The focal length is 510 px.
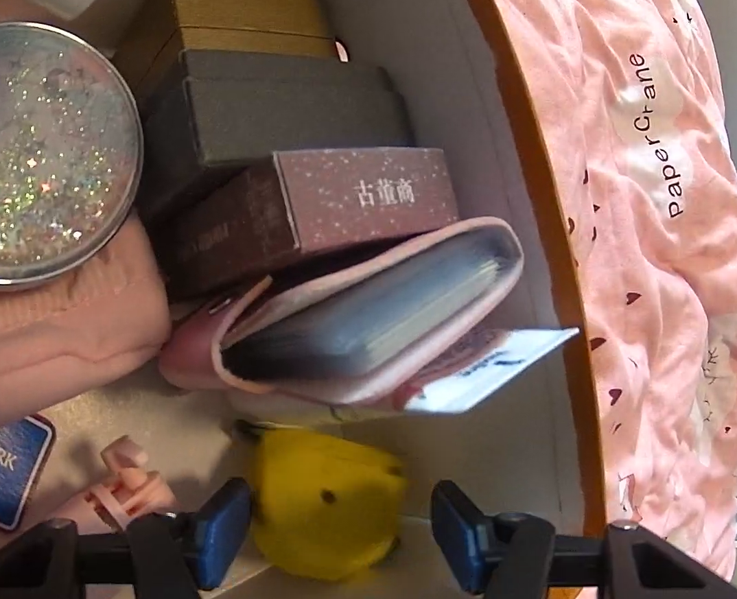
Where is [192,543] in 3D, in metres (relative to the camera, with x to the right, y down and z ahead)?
(-0.034, 0.046, 0.087)

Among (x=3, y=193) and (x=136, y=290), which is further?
(x=136, y=290)

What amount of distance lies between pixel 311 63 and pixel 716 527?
2.764ft

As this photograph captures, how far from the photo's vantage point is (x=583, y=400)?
0.131 metres

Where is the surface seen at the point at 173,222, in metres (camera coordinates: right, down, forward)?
(-0.053, -0.022, 0.135)

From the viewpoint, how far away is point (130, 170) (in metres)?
0.116

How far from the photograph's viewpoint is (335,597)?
150 mm

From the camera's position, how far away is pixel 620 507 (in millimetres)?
332

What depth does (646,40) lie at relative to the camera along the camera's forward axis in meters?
0.399

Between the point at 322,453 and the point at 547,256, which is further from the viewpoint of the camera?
the point at 322,453

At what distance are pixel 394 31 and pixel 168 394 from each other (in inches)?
5.39

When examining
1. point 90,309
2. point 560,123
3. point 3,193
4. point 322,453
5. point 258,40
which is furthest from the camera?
point 560,123

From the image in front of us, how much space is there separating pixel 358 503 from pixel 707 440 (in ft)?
2.056

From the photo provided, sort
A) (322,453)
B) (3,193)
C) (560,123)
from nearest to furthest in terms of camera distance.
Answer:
1. (3,193)
2. (322,453)
3. (560,123)

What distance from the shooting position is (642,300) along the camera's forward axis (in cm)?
36.4

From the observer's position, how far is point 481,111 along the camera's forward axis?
13.4cm

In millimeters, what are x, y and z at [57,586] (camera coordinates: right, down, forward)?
(-44, 39, 54)

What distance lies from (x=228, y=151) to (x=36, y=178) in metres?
0.046

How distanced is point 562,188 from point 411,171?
6.09 inches

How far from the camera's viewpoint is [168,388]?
157 millimetres

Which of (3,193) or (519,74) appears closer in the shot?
(3,193)

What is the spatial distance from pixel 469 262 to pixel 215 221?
6.2cm

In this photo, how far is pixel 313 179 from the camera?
0.354 ft
